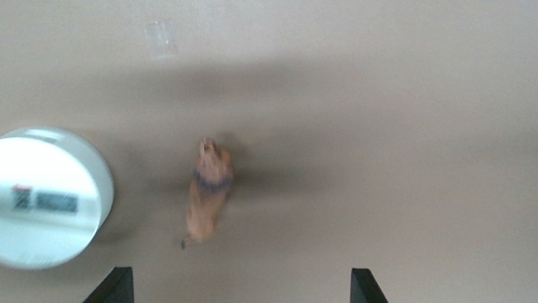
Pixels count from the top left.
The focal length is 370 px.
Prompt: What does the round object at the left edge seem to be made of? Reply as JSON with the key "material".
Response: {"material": "plastic"}

Prompt: Determine the axial distance between the fingertips and the white round disc at column 34, row 197. [centimetres]
Response: 14.2

Prompt: Which side would I find the white round disc at column 34, row 197 on relative to my fingers, left or right?
Response: left

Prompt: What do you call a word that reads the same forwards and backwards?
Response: A word that reads the same both ways is called a palindrome.

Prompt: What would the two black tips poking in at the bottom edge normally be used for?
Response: Gripping objects

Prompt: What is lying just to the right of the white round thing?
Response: A small brown animal figure

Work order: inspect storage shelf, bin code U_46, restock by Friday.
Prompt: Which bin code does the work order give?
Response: The work order gives bin code U_46.

Prompt: How would the gripper need to translate, in its own coordinates, for its tips to touch the lion statue at column 209, row 191, in centimetres? Count right and down and forward as positive.
Response: (-3.4, -1.0, 12.1)

